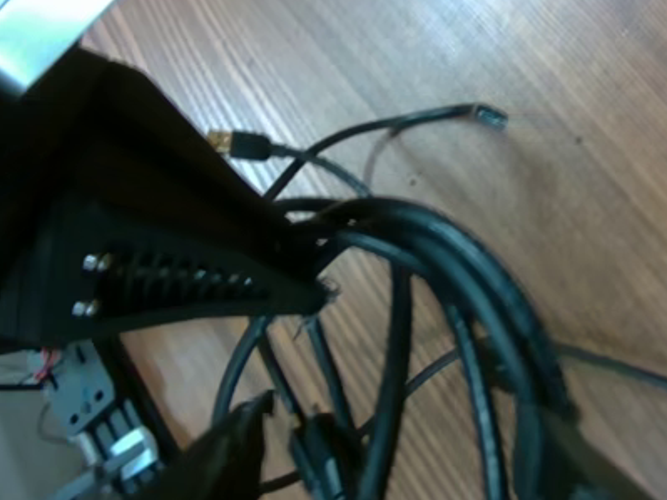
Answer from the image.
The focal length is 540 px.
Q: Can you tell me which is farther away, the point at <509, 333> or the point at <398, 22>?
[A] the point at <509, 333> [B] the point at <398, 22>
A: [B]
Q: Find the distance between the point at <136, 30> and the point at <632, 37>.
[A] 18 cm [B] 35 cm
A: [B]
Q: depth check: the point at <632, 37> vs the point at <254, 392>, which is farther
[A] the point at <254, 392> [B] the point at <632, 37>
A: [A]
